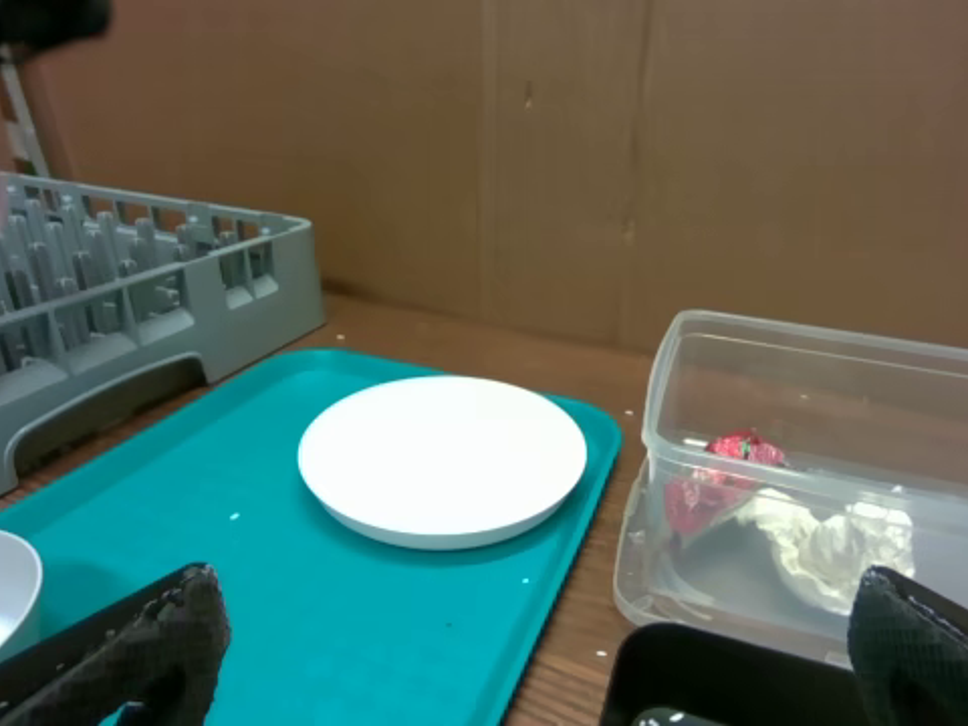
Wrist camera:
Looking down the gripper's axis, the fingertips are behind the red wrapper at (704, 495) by 17.8 cm.
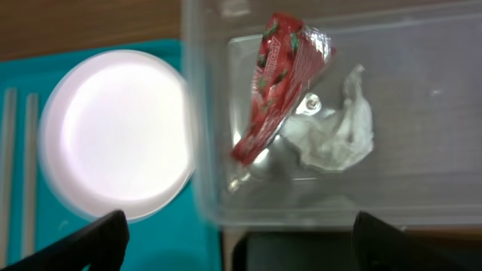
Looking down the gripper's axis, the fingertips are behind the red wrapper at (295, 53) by 14.8 cm.
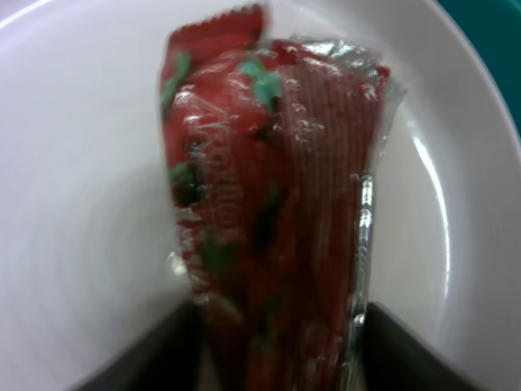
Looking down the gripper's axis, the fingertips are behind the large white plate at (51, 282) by 0.5 cm.
